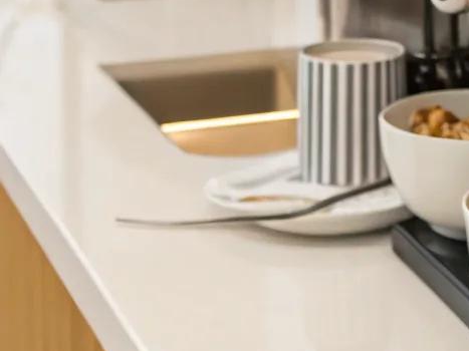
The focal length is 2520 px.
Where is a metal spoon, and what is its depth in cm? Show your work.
Pixel: (253, 219)
Edge pixels: (121, 225), (386, 185)
Span in pixels = √((386 - 121)² + (225 - 185)²) = 268 px
Real span ≈ 15.8 cm
Distance from the camera = focal length × real span / span in pixels = 2520 × 15.8 / 268 = 148.6 cm
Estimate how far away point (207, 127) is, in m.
1.93
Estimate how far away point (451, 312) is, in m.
1.37
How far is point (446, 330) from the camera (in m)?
1.35
